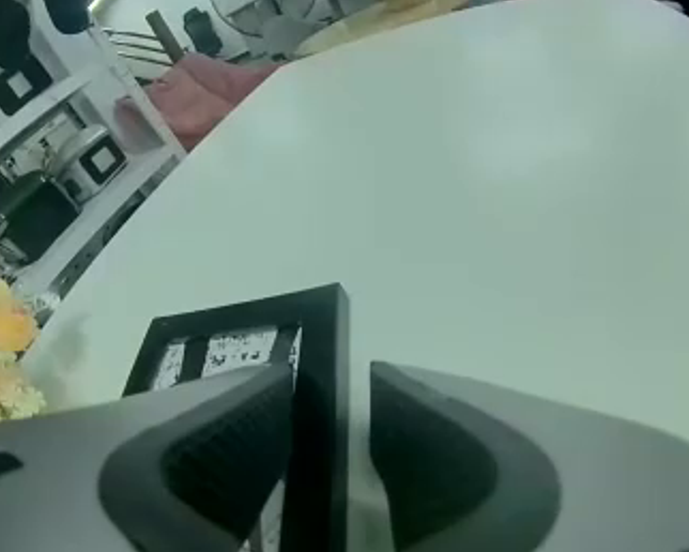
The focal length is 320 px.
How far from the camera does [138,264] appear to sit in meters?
0.26

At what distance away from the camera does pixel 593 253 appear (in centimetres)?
11.9

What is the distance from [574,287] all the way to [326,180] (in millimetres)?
173

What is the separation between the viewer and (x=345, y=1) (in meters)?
3.12

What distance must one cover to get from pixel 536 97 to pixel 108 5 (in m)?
6.69

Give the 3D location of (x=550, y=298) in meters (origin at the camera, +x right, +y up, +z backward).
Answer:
(0.081, -0.011, -0.118)

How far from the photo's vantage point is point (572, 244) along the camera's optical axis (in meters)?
0.13

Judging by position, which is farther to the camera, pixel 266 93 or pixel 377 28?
pixel 377 28

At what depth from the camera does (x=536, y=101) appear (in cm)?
19.1

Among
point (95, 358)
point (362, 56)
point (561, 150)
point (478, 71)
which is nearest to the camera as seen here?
point (561, 150)

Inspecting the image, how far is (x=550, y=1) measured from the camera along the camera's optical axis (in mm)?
299

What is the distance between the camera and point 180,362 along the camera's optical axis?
0.452ft

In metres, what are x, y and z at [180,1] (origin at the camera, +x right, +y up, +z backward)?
(-2.492, 4.036, -3.383)

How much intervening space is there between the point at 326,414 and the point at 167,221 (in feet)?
0.84

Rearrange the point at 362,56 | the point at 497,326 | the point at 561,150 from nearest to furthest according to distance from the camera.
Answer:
the point at 497,326 → the point at 561,150 → the point at 362,56

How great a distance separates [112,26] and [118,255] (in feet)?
21.48

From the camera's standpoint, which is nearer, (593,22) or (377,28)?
(593,22)

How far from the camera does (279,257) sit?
0.20m

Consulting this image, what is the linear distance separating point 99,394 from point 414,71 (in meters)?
0.40

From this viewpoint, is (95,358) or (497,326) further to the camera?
(95,358)

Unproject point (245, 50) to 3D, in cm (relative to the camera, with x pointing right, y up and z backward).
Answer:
(-156.3, 347.6, -409.2)

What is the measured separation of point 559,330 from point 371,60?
0.40 meters

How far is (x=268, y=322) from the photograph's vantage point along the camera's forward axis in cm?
13.7
